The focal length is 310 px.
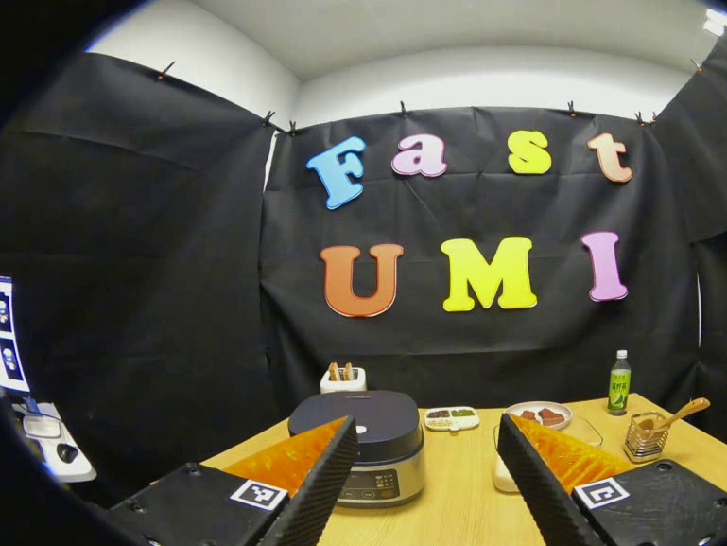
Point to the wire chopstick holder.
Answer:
(645, 436)

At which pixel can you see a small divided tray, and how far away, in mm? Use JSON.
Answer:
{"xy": [450, 416], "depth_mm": 734}

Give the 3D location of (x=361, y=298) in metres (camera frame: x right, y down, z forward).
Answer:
(-0.008, 0.100, 1.053)

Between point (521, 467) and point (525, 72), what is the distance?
2.131 m

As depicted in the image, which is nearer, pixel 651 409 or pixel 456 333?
pixel 651 409

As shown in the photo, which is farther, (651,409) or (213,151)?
(213,151)

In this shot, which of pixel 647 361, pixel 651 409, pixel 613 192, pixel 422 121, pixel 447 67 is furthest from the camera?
pixel 447 67

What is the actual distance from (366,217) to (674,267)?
1.226m

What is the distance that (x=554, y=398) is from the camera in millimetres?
821

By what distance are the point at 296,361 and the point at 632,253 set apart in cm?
136.1

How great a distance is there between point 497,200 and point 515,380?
2.465ft

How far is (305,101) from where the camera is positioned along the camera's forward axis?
1779mm

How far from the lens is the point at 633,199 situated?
0.783 m

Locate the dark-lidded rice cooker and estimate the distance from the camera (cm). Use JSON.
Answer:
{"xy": [367, 436], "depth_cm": 34.2}

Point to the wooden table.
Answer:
(447, 533)

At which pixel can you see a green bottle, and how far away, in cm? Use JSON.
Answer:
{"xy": [617, 383], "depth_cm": 49.8}

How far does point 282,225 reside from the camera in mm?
1193

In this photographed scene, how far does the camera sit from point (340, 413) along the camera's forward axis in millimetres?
433

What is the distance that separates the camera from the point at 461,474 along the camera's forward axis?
0.434m

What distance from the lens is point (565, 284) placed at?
867 millimetres

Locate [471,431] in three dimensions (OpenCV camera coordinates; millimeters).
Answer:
(253, 461, 637)

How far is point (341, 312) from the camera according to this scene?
3.470ft

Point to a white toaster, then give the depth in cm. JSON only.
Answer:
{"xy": [344, 378], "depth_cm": 80.1}
